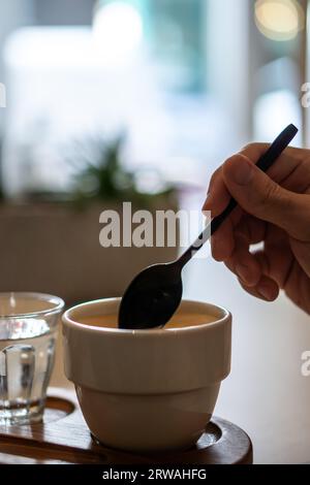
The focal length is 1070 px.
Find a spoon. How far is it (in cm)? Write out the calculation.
Location: (166, 278)
Opposite edges: (125, 327), (295, 127)
Size in the image = √((295 − 125)² + (327 − 127)²) = 262 px
Actual size ≈ 13.1 cm
Depth = focal length × actual size / size in the image = 1070 × 13.1 / 262 = 53.5 cm
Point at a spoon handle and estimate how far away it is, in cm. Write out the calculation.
Location: (233, 202)
Opposite edges: (181, 265), (295, 126)
Size in the image = √((295 − 181)² + (265 − 126)²) = 180 px
Actual size ≈ 9.4 cm
Depth = focal length × actual size / size in the image = 1070 × 9.4 / 180 = 55.9 cm
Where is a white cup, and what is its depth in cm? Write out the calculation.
Location: (146, 377)
Opposite edges: (65, 373), (222, 379)
Size in the image = √((222 − 65)² + (379 − 373)²) = 157 px
Actual size ≈ 7.1 cm
Depth = focal length × actual size / size in the image = 1070 × 7.1 / 157 = 48.4 cm
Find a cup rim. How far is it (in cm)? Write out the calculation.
Location: (147, 330)
Opposite edges: (62, 320), (229, 316)
Size in the image = √((229 − 62)² + (320 − 316)²) = 167 px
Actual size ≈ 7.8 cm
Depth = focal length × actual size / size in the image = 1070 × 7.8 / 167 = 50.0 cm
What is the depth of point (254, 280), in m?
0.66
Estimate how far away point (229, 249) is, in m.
0.63
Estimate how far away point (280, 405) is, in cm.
58.5
